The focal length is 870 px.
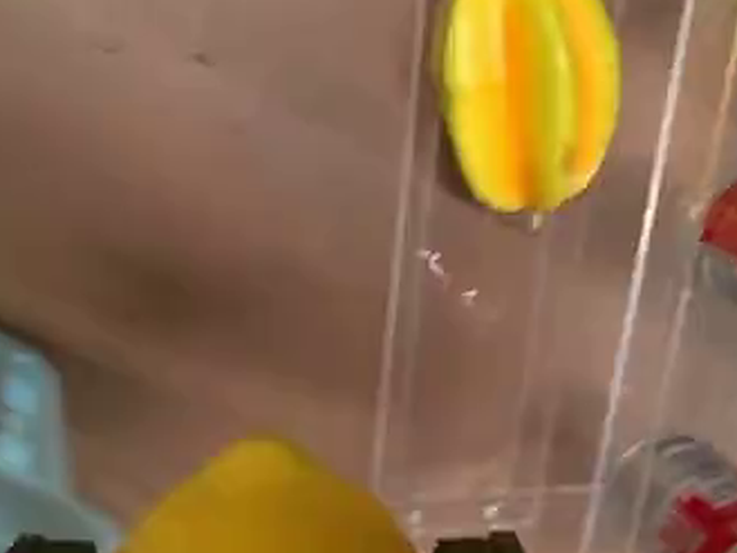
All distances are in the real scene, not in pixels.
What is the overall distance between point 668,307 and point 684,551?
150mm

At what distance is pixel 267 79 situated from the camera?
1.158 ft

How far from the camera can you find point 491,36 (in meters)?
0.32

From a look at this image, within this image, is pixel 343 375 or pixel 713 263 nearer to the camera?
pixel 713 263

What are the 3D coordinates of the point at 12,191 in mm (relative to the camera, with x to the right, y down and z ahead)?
(-142, -34, 339)

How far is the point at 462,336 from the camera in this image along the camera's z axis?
16.34 inches

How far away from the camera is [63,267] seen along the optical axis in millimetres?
353

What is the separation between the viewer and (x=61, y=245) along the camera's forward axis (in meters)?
0.35

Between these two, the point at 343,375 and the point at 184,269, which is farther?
the point at 343,375

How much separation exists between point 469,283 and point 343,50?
12.2 cm

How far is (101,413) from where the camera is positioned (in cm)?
37.8

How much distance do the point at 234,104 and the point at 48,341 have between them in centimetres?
12.7

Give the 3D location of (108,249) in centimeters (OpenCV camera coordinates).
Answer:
(-10.8, -1.1, 35.6)

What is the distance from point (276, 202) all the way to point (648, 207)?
0.591 ft

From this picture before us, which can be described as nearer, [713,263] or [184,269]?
[713,263]

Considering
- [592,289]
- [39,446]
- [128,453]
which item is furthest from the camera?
[592,289]

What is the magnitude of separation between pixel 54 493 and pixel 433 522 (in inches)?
10.69

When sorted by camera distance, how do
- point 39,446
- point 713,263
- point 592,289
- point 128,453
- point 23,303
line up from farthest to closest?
1. point 592,289
2. point 128,453
3. point 23,303
4. point 713,263
5. point 39,446

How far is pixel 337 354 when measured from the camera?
1.313ft

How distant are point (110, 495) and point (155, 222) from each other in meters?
0.13

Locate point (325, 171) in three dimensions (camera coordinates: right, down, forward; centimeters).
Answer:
(-1.9, -4.5, 37.1)

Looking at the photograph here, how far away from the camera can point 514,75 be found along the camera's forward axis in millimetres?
323

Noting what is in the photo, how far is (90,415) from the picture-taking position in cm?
37.7
